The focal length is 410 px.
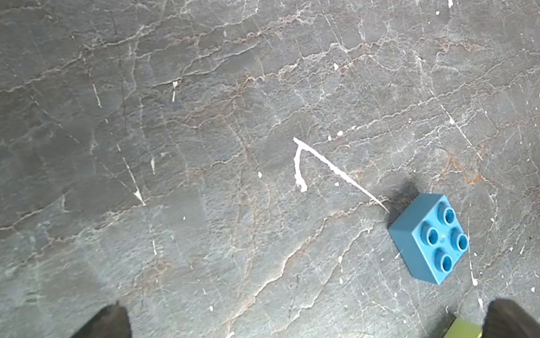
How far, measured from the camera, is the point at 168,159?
0.18 m

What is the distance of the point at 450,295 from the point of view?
0.25 metres

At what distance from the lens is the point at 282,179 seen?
20.1 centimetres

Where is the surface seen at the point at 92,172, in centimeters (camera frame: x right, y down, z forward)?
(-6.7, 0.0, 16.7)

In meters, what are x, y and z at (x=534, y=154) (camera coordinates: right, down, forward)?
(0.199, -0.010, 0.291)

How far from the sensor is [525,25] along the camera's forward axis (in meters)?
0.29

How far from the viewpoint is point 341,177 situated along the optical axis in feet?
0.71

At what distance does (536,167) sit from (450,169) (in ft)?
0.31

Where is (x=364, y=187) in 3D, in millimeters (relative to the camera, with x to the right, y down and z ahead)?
(52, 8, 222)

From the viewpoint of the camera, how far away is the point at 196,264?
7.21 inches

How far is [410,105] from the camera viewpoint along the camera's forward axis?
0.24 metres

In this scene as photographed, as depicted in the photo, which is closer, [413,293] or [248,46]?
[248,46]

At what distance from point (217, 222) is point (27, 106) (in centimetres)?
8.4

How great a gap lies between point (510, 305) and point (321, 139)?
129 millimetres

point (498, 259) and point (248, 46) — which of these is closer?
point (248, 46)

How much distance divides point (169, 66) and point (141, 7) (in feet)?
0.09

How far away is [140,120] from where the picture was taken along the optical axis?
0.17 metres

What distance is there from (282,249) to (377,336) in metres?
0.07

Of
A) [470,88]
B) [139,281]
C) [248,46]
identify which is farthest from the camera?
[470,88]

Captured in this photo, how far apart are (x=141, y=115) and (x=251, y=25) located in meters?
0.07

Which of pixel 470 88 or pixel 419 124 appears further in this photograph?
pixel 470 88

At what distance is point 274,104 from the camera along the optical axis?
0.656 feet

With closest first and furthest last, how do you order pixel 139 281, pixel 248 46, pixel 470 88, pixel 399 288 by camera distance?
1. pixel 139 281
2. pixel 248 46
3. pixel 399 288
4. pixel 470 88
